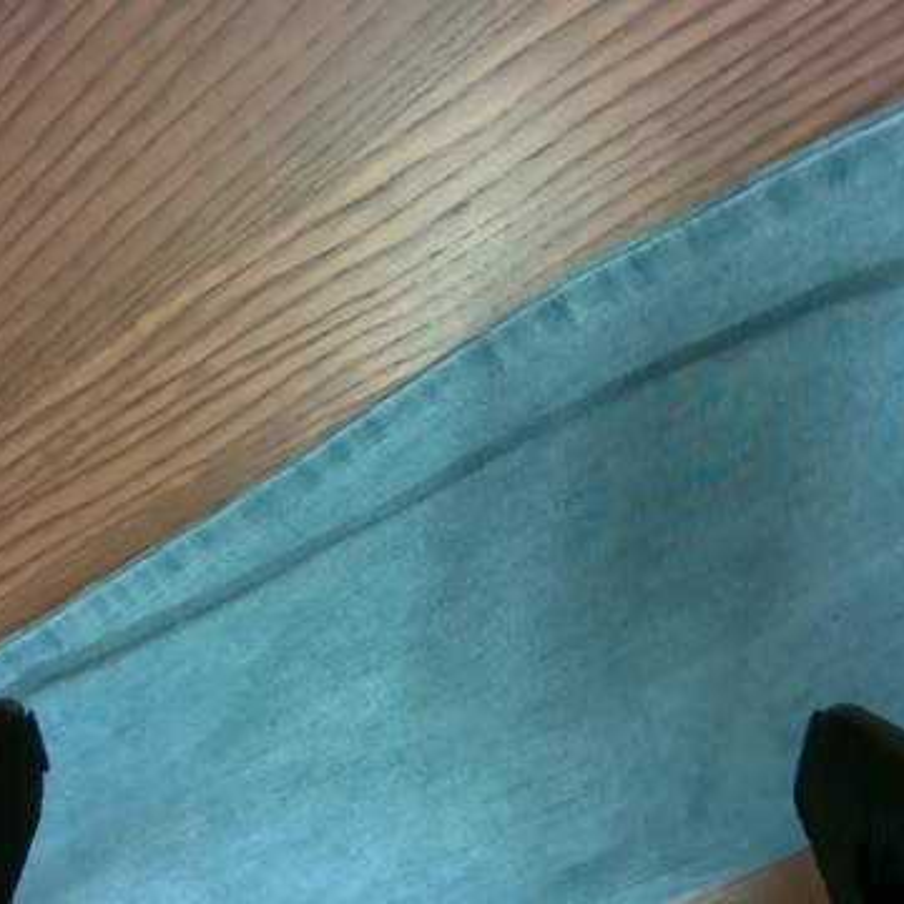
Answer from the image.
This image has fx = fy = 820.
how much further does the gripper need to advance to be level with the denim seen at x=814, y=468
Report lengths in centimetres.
Around 15.3 cm forward.
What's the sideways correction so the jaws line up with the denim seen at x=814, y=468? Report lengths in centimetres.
12.0 cm right.
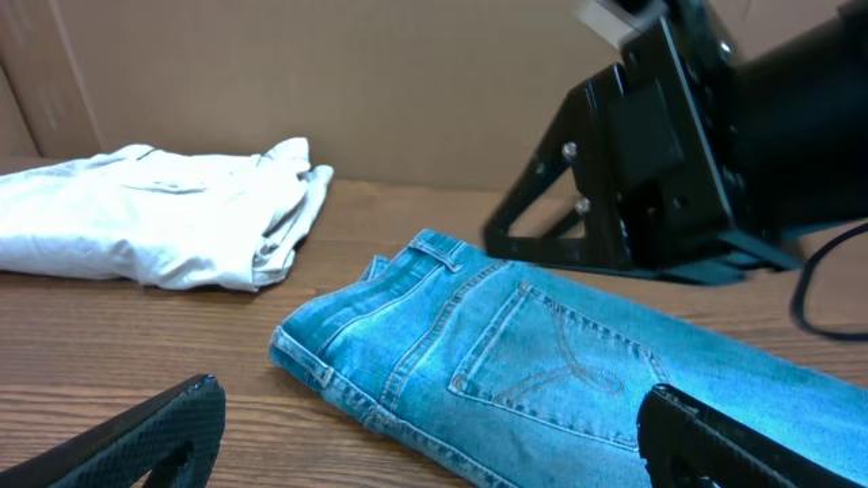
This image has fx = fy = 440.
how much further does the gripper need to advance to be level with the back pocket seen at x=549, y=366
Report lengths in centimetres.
Around 16.9 cm forward.
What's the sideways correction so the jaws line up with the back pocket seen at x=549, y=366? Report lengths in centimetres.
8.1 cm right.
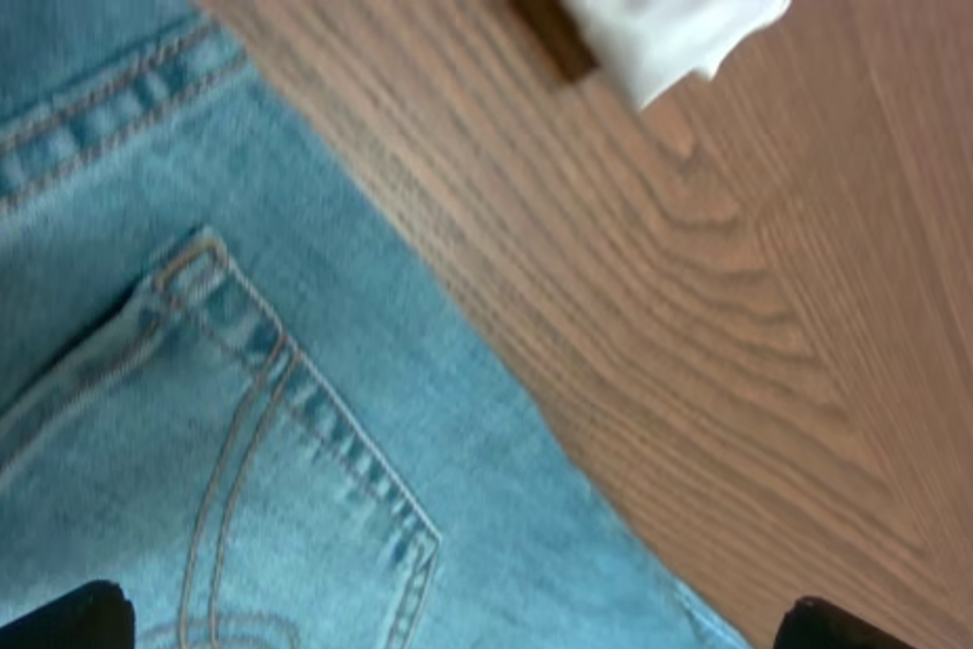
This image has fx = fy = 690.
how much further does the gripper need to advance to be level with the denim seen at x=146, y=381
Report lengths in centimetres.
Around 6.6 cm forward.
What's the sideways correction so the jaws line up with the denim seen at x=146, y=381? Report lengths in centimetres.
6.9 cm left.
